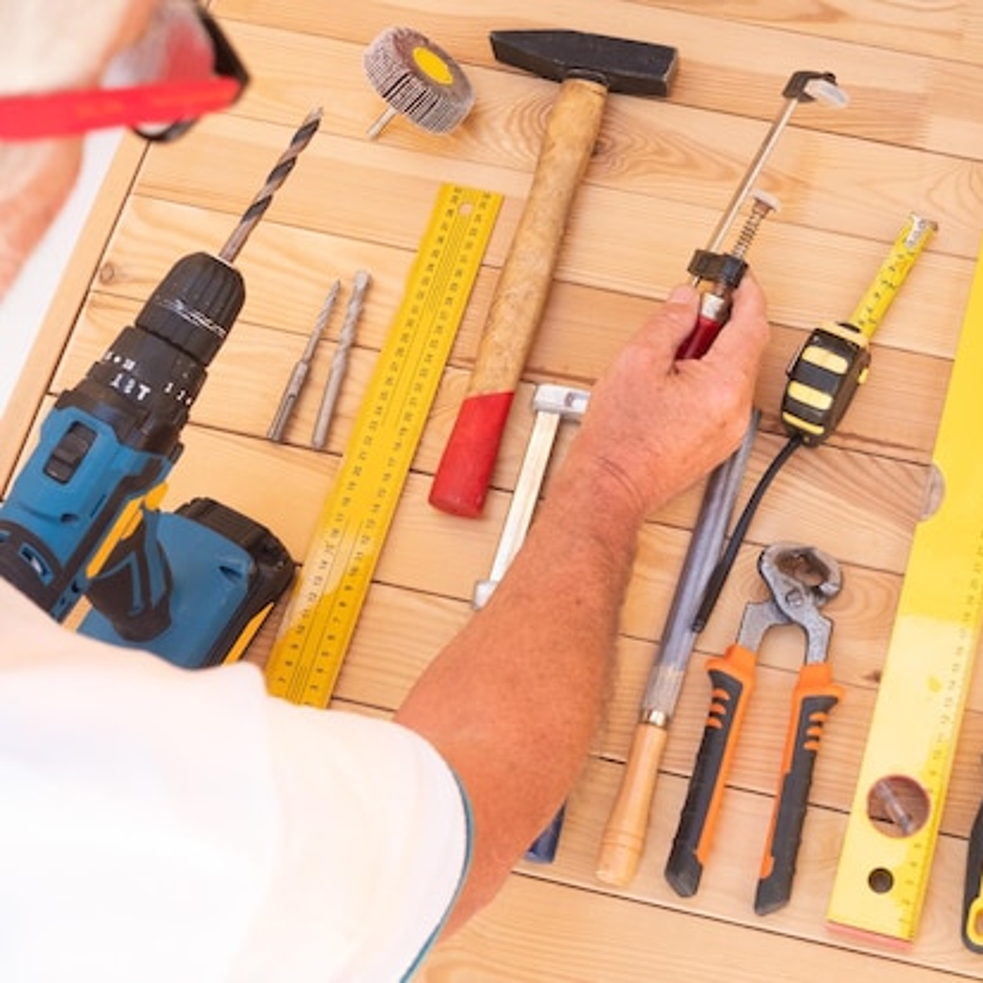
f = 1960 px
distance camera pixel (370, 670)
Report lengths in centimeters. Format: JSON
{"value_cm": 98.3}
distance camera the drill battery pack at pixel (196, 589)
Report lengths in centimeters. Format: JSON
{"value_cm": 95.0}
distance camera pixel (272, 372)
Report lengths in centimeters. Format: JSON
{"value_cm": 103.2}
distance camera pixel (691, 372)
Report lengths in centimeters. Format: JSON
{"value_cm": 96.6}
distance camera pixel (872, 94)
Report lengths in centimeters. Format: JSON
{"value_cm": 107.0}
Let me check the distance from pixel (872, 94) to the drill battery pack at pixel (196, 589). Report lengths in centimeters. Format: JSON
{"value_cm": 44.3}
